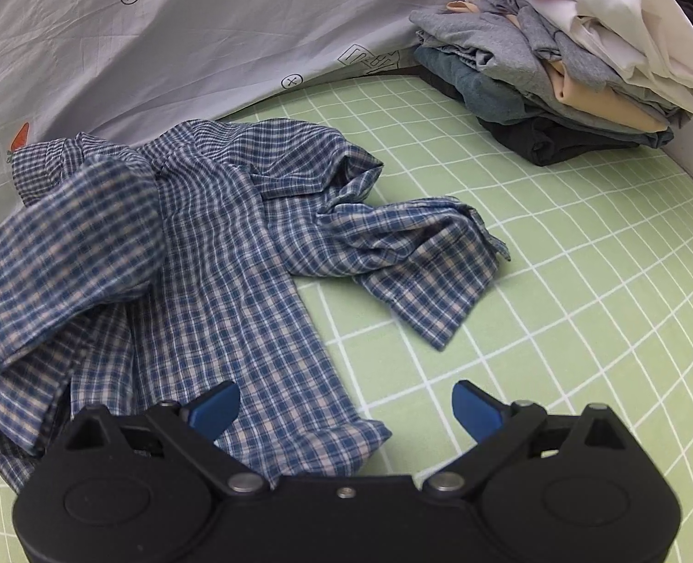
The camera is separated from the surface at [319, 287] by 234 mm.
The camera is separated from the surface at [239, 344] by 210 mm.
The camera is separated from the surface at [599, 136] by 306 mm.
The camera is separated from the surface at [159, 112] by 403 mm.
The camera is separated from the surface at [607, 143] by 312 mm.
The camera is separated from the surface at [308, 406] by 178 mm.
